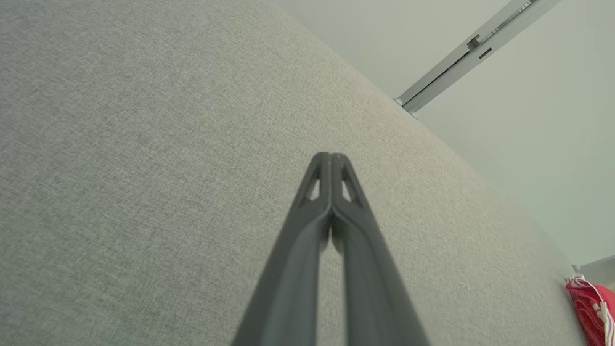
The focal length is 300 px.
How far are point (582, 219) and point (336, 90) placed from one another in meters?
1.15

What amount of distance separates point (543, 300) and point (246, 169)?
0.48m

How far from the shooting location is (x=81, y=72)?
20.0cm

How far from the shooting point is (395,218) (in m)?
0.31

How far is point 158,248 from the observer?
7.15 inches

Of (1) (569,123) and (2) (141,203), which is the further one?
(1) (569,123)

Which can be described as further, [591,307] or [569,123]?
[569,123]

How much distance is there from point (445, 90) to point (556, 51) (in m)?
0.27

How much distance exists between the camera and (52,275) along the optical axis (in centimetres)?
15.3

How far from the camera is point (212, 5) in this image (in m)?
0.32

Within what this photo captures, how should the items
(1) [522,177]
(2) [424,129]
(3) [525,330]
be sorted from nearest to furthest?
(3) [525,330]
(2) [424,129]
(1) [522,177]

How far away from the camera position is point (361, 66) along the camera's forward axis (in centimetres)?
81.1

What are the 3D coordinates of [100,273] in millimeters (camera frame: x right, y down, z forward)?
(-109, 53, 163)

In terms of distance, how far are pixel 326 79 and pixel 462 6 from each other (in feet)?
1.72

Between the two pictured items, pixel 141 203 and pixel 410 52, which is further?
pixel 410 52

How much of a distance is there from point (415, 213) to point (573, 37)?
709mm

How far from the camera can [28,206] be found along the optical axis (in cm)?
15.6

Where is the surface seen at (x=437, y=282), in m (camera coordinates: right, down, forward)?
(0.131, 0.110, 0.303)

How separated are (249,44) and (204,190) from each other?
0.608 ft

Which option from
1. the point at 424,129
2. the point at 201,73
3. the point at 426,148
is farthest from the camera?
the point at 424,129

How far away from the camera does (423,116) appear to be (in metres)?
0.88

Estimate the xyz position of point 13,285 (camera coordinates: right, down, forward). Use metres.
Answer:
(-0.139, 0.053, 0.144)

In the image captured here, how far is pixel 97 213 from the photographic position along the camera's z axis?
172mm
